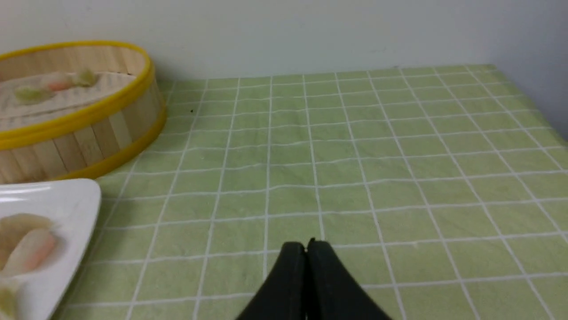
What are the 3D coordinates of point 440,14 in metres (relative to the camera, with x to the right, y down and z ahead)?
(0.202, -0.208, 0.552)

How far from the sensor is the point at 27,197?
374 mm

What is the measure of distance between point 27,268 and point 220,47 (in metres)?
0.379

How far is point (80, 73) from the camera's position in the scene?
1.754 feet

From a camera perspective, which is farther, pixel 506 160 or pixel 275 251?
pixel 506 160

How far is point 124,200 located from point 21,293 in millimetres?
117

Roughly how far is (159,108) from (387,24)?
32.6 centimetres

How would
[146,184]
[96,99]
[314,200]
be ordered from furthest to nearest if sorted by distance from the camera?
[96,99] → [146,184] → [314,200]

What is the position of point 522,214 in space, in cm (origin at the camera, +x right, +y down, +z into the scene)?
(19.4, 4.0, 34.2)

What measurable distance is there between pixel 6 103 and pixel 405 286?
0.512 meters

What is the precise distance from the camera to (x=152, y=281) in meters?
0.304

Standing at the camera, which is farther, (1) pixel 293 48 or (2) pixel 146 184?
(1) pixel 293 48

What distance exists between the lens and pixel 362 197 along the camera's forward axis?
1.210ft

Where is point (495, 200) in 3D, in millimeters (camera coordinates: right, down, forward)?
(179, 30, 357)

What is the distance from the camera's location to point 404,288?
28.7 cm

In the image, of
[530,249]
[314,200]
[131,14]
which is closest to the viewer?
[530,249]

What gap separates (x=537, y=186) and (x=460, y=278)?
143 millimetres

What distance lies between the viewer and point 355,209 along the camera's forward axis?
1.167ft

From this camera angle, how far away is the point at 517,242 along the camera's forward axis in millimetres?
317

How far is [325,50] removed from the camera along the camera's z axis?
580 millimetres

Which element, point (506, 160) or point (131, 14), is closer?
point (506, 160)

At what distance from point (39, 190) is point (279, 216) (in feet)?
0.736

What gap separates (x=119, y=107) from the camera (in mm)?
412
